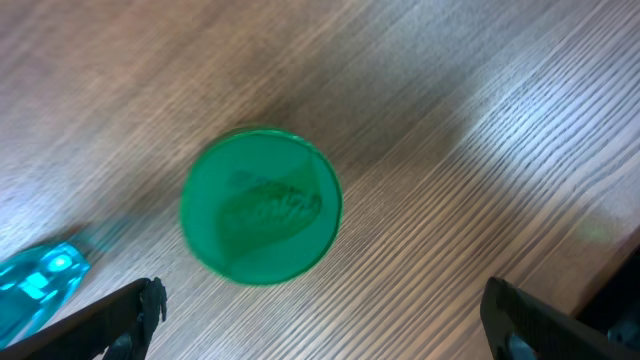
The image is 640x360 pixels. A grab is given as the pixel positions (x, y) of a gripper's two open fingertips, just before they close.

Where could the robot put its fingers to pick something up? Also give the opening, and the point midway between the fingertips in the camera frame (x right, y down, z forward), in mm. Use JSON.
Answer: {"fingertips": [[167, 220], [344, 171]], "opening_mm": 90, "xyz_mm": [-30, 7, 161]}

